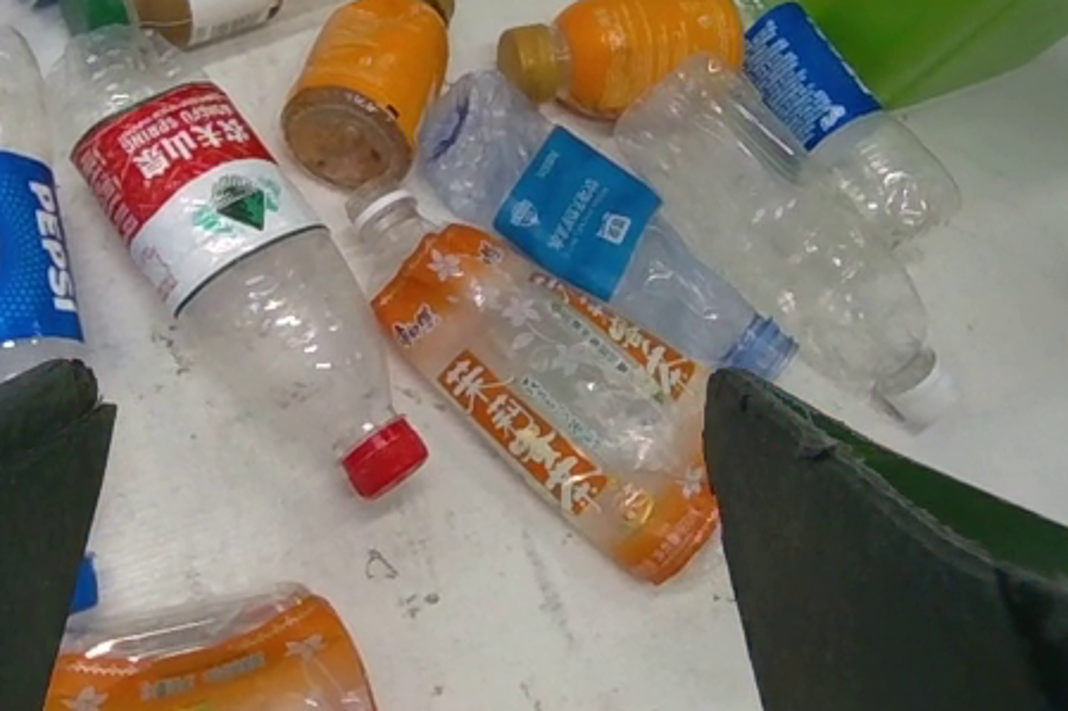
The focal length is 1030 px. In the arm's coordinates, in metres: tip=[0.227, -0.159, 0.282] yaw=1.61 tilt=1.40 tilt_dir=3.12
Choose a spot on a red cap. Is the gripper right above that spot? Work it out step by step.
Red cap: pixel (384, 457)
Spot straight below the gripper: (227, 623)
Offset right in the image ~ 0.056 m
Offset up in the image ~ 0.068 m
Image right, in the arm's axes = (cos(yaw), sin(yaw)) = (cos(1.61), sin(1.61)) = (-0.039, 0.999)
Image up, in the arm's axes = (-sin(yaw), cos(yaw)) = (-0.999, -0.039)
Move = offset right * image right + offset up * image up = 0.056 * (-0.039, 0.999) + 0.068 * (-0.999, -0.039) = (-0.070, 0.053) m
Target = tip + move = (0.227, -0.159) + (-0.070, 0.053) = (0.157, -0.106) m
Distance to move = sqrt((-0.070)**2 + 0.053**2) = 0.088 m
Lined up (within 0.02 m)? 0.088 >= 0.02, so no
